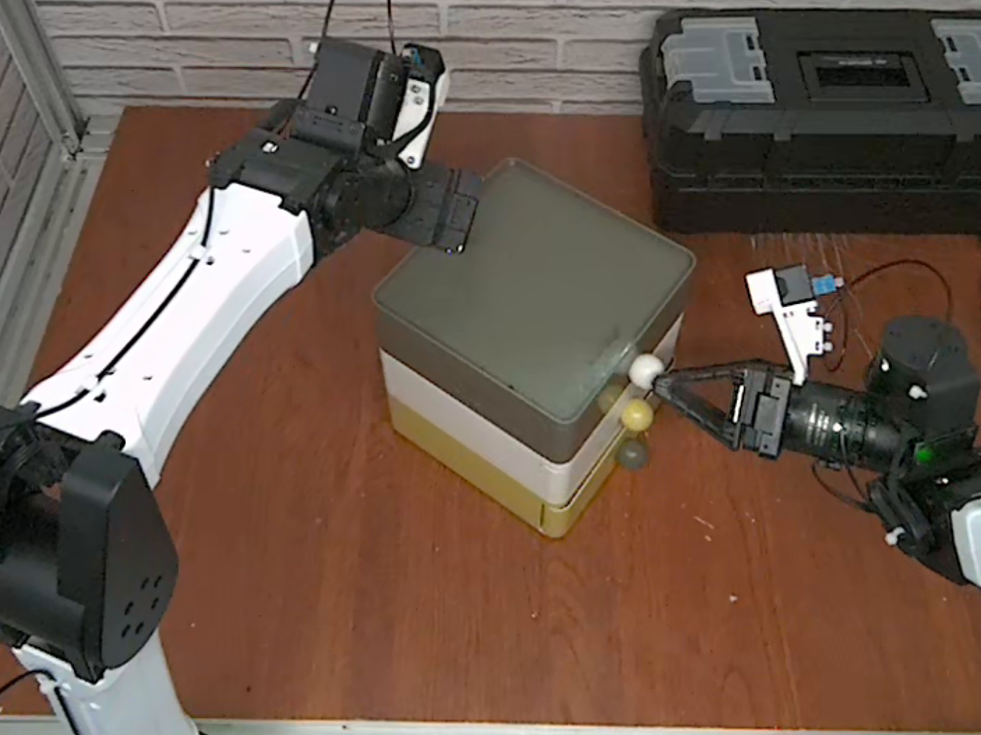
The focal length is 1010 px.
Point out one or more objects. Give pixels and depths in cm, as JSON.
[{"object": "black plastic toolbox", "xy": [921, 73], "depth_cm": 104.3}]
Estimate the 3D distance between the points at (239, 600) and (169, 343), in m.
0.451
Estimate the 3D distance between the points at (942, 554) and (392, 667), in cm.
44.6
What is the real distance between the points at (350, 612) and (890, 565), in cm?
47.6
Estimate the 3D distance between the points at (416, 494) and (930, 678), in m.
0.463
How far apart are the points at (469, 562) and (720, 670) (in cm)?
23.0
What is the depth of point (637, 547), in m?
0.908
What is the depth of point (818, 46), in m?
1.069
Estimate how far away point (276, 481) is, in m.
0.950
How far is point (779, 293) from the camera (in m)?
0.774
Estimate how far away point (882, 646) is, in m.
0.853
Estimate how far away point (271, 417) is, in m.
0.987
